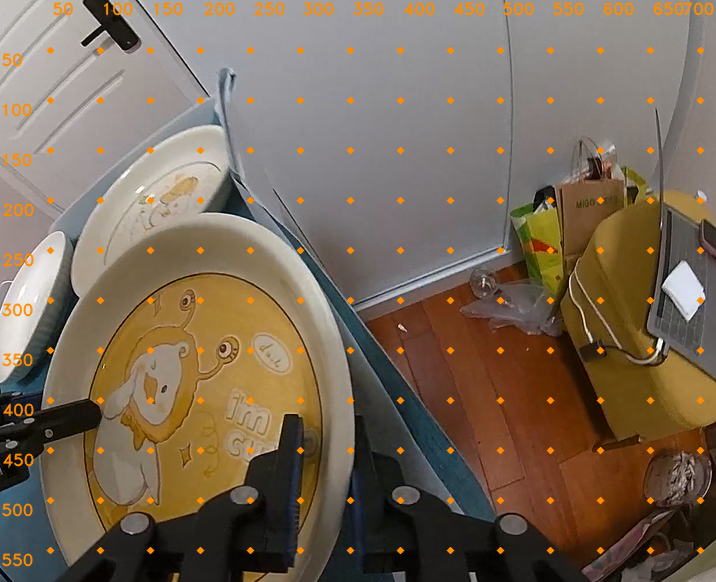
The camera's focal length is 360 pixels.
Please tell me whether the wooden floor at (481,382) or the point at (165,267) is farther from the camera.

the wooden floor at (481,382)

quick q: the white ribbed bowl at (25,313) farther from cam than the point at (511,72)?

no

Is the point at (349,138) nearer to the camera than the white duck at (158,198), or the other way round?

the white duck at (158,198)

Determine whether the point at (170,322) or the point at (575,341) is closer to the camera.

the point at (170,322)

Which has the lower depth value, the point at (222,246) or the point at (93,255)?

the point at (222,246)

